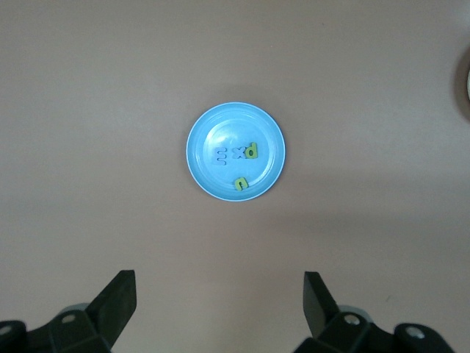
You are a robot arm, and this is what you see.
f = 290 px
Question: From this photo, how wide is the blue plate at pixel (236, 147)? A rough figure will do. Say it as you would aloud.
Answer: Twenty centimetres

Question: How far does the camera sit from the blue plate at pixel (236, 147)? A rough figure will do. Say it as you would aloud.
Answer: Fifty-nine centimetres

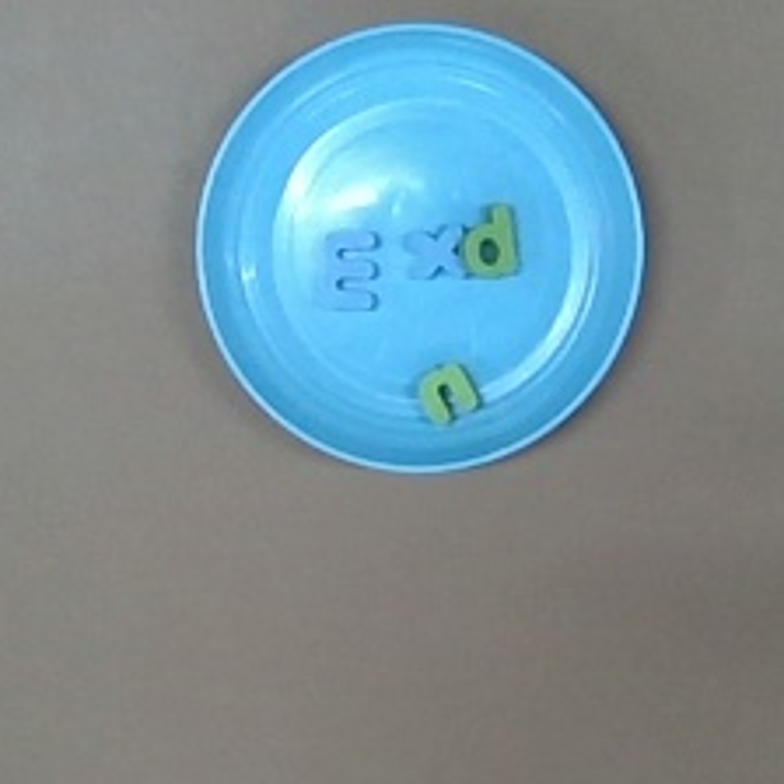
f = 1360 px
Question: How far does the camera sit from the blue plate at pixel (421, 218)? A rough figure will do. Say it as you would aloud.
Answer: Sixty-two centimetres

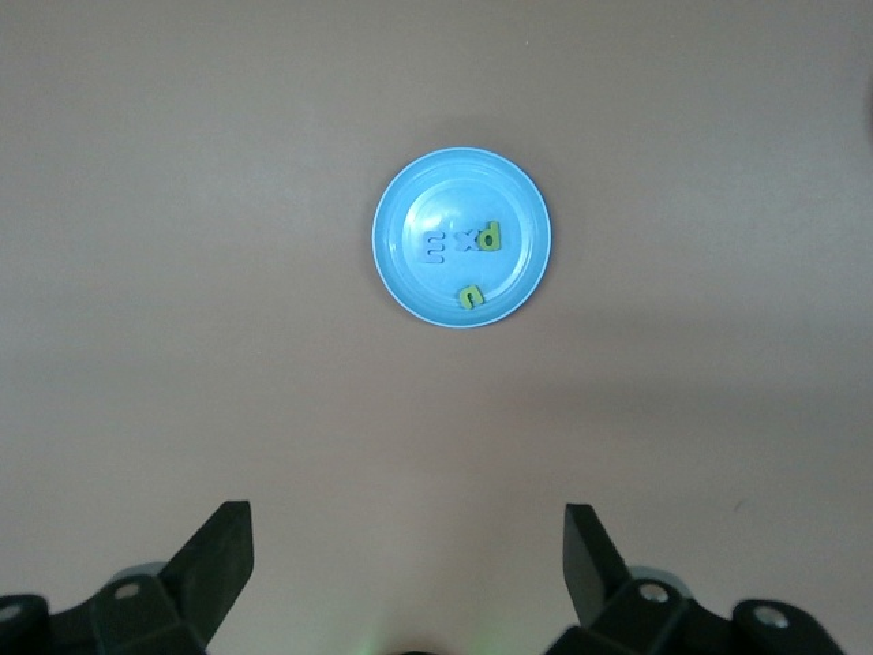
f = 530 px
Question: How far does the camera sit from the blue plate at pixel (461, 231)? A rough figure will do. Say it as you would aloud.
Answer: Sixty centimetres

